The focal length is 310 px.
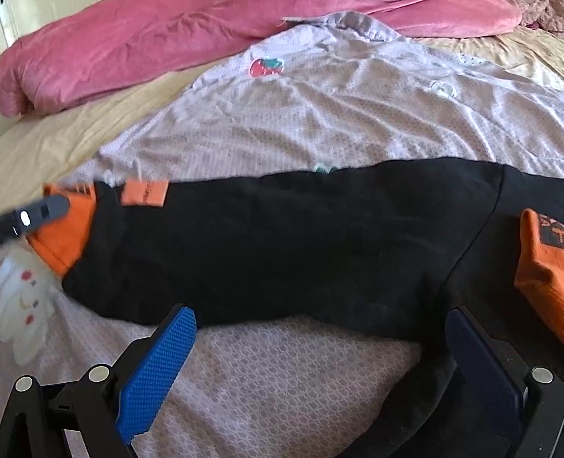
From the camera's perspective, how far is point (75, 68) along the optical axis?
1.695ft

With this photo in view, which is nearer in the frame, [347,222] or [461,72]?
[347,222]

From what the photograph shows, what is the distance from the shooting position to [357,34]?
0.513 meters

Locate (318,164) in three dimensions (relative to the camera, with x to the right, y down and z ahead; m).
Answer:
(0.030, -0.053, 0.250)

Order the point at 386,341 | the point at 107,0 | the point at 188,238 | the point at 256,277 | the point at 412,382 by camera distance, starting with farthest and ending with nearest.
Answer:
the point at 107,0 > the point at 188,238 > the point at 256,277 > the point at 386,341 > the point at 412,382

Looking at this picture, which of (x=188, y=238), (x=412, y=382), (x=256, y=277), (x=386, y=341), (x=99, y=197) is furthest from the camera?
(x=99, y=197)

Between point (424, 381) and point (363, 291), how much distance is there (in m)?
0.055

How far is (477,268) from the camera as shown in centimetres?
15.4

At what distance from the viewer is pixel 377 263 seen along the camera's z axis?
16.0 cm

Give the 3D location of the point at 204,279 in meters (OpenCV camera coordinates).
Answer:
(-0.049, 0.031, 0.188)

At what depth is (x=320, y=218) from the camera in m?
0.201

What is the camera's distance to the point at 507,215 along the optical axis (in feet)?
0.574

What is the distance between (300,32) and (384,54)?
18.0 cm

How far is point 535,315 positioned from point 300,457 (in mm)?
153

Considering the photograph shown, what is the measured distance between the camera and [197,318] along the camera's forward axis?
0.563ft

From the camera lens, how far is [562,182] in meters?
0.186

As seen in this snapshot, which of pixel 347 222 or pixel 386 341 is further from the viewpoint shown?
pixel 347 222

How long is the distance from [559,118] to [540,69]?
1.196 feet

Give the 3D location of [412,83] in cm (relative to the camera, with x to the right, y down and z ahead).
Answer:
(14.9, -17.1, 31.1)

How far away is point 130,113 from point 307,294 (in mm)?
441

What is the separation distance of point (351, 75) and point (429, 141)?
16.4 centimetres

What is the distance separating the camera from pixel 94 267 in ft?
0.658

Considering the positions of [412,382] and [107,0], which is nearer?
[412,382]
